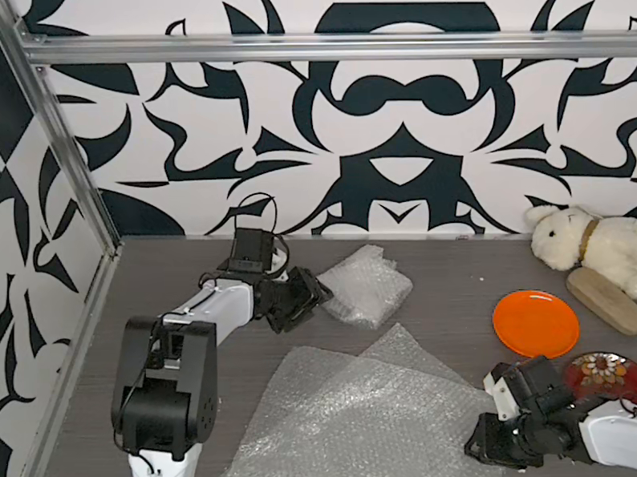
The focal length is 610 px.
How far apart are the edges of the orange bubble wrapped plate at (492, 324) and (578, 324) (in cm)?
15.2
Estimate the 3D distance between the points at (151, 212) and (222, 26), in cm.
42.9
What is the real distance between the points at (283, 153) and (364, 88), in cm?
19.6
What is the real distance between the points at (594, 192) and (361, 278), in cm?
49.0
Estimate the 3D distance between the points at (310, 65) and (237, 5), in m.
0.141
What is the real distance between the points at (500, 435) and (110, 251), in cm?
87.9
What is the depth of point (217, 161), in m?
1.138
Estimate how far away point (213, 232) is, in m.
1.269
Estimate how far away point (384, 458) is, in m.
0.927
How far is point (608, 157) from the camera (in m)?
1.138
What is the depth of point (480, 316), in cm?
109.5
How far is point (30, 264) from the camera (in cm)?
100.8
